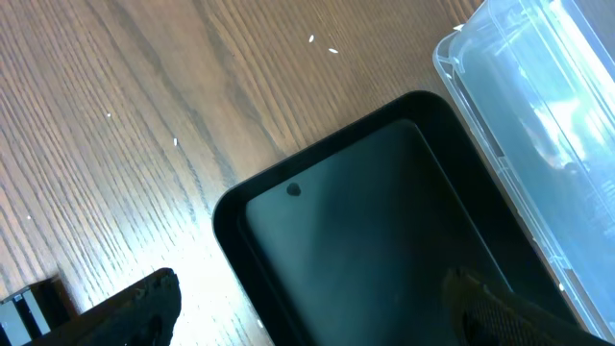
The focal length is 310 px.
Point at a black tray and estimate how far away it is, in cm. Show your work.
Location: (344, 229)
Endpoints: (267, 329), (503, 202)
Size in pixels = sqrt((503 - 267)^2 + (329 - 202)^2) = 268 px
Real size ≈ 19.7 cm
Depth = focal length * real size / size in pixels = 310 * 19.7 / 268 = 22.8 cm
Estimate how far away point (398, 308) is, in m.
0.249
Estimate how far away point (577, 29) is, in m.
0.277
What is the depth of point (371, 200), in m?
0.256
